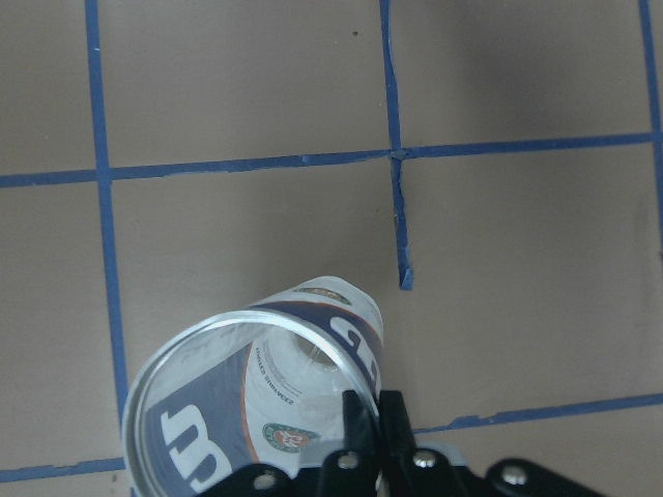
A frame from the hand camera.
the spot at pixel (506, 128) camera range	42.3 cm
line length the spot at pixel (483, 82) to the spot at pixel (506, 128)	4.5 cm
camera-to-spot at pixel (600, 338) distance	42.8 cm
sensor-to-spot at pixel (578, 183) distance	42.8 cm
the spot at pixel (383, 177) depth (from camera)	41.3 cm
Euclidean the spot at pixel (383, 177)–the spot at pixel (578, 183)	17.6 cm
